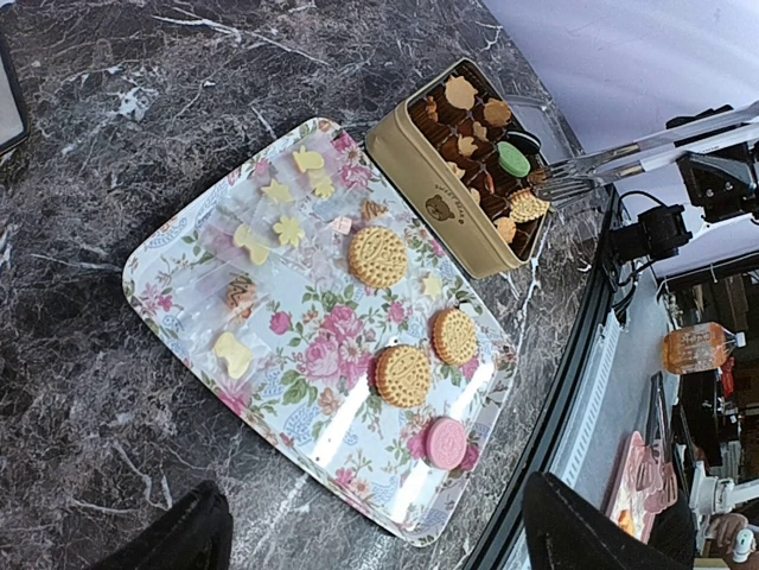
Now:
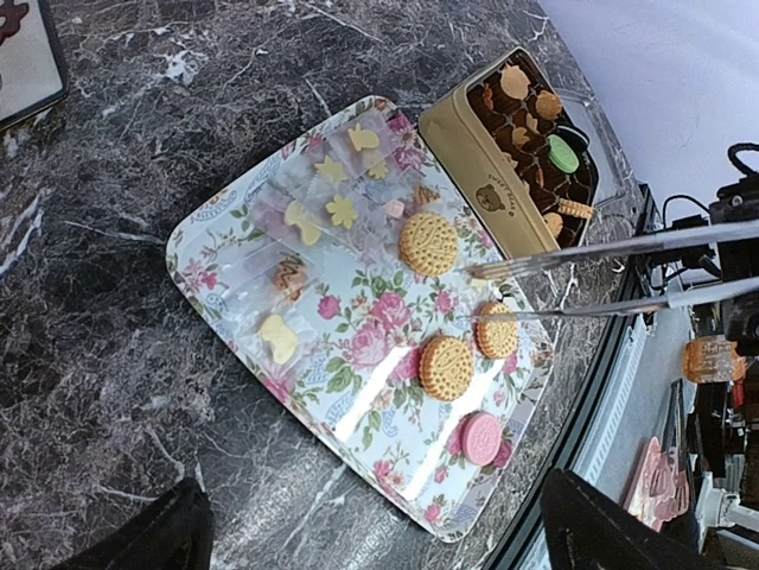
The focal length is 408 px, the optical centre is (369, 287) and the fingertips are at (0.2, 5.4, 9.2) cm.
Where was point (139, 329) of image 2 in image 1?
[102, 351]
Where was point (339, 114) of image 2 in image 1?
[283, 138]
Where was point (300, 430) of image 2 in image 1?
[260, 441]
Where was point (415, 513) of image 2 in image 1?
[382, 519]
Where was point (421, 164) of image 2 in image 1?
[368, 180]
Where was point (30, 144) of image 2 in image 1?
out of view
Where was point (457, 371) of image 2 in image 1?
[413, 378]
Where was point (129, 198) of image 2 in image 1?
[89, 230]
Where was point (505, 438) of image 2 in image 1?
[472, 442]
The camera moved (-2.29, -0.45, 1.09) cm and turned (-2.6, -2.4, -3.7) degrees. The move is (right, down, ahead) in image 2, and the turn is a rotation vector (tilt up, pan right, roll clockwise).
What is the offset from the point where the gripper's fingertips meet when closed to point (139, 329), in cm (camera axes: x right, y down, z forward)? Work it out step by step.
Same point in image 1: (102, 351)
Lens distortion: too large to triangulate
Depth by eye ≈ 19.0 cm
Right of the camera ≈ -12.1 cm
Down from the camera ≈ 2.2 cm
Offset = (right, down, depth) - fingertips = (-12.1, 2.2, 19.0) - (0.2, 5.4, 9.2) = (-12.3, -3.2, 9.8) cm
Between the fingers? no
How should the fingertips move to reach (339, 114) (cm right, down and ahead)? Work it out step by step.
Same point in image 1: (283, 138)
Lens distortion: too large to triangulate
Depth by eye ≈ 26.3 cm
Right of the camera ≈ -2.1 cm
Down from the camera ≈ -11.8 cm
Offset = (right, down, depth) - fingertips = (-2.1, -11.8, 26.3) - (0.2, 5.4, 9.2) = (-2.3, -17.2, 17.1) cm
Between the fingers? no
